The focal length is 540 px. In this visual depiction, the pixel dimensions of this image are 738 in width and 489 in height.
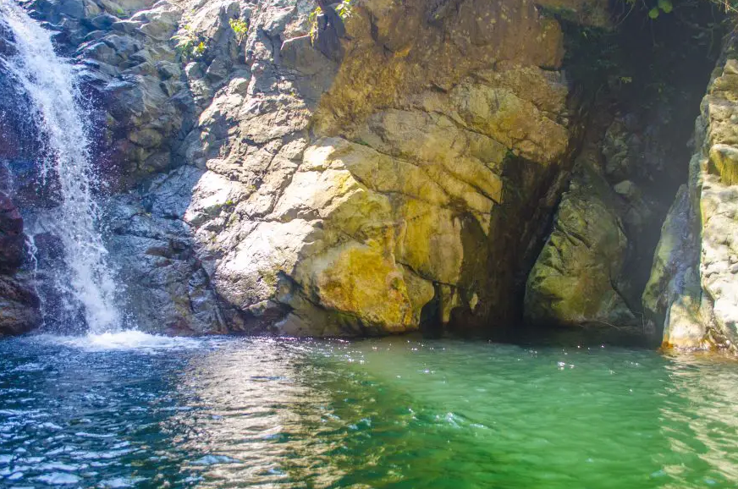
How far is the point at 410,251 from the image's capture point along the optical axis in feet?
37.4

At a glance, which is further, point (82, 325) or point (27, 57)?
point (27, 57)

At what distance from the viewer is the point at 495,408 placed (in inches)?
230

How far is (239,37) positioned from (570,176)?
30.0ft

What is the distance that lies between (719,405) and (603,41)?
33.1ft

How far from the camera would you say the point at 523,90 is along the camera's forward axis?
12755mm

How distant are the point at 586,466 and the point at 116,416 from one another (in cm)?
436

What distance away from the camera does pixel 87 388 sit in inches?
253

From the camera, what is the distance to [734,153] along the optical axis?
917 centimetres

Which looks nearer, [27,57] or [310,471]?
[310,471]

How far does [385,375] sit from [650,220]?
8856 mm

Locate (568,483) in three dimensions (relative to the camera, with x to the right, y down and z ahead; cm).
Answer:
(143, 171, 395)

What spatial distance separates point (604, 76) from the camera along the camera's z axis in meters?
13.2

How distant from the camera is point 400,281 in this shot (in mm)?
11068

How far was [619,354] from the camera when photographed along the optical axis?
887cm

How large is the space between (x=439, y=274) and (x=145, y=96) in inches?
328

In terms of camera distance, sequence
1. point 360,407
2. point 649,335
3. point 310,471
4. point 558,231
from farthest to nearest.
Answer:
point 558,231, point 649,335, point 360,407, point 310,471

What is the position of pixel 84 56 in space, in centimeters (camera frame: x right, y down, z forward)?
(-712, -471, 1355)

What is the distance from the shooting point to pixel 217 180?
12.6 m

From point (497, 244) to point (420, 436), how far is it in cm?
793

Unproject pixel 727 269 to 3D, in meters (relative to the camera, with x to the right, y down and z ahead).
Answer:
(5.68, 0.39, 8.58)

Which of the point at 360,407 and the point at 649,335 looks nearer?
the point at 360,407

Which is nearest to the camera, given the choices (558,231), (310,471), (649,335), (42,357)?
(310,471)
